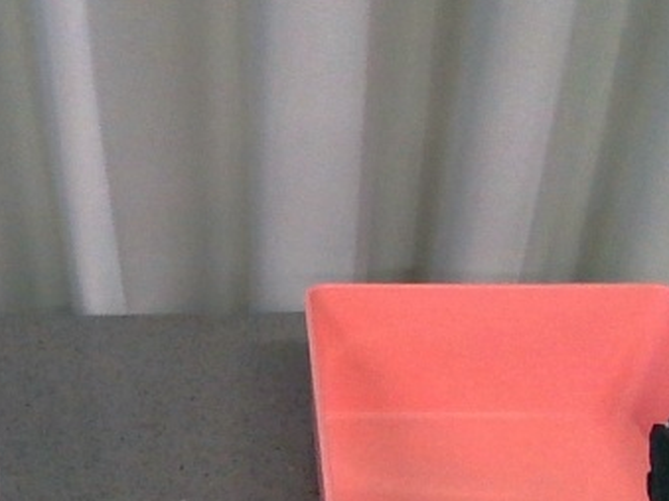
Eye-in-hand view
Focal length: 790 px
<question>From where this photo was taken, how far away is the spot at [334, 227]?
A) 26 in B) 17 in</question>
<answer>A</answer>
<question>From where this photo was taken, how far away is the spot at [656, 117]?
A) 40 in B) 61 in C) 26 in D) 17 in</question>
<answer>C</answer>
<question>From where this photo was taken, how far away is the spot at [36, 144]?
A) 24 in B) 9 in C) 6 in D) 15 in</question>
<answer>A</answer>
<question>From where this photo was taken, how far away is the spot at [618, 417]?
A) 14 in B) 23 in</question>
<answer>B</answer>
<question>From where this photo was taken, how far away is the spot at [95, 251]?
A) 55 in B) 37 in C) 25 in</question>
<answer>C</answer>
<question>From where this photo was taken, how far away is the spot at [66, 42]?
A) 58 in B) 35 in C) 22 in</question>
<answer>C</answer>
